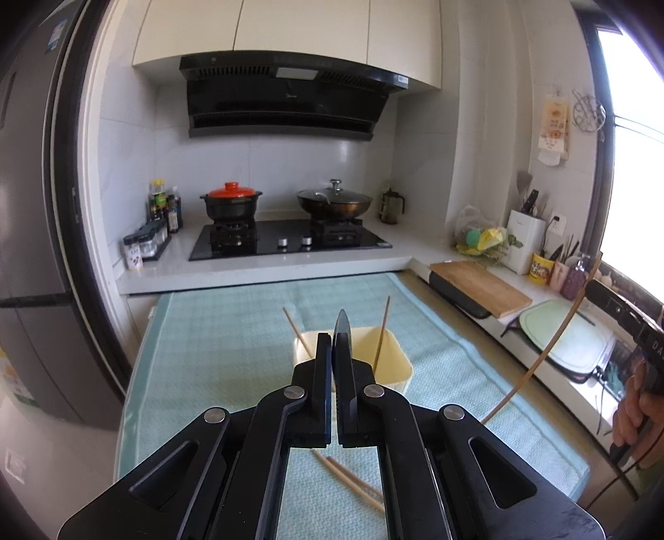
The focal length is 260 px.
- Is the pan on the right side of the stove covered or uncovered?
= It is covered with a lid.
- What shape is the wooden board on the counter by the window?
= Rectangular
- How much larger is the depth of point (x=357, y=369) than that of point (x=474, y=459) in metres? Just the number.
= 0.049
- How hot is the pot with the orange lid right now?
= I can't tell how hot the pot is from a photo.
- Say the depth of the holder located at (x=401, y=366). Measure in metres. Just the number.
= 0.372
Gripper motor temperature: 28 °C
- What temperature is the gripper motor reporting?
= 28 °C
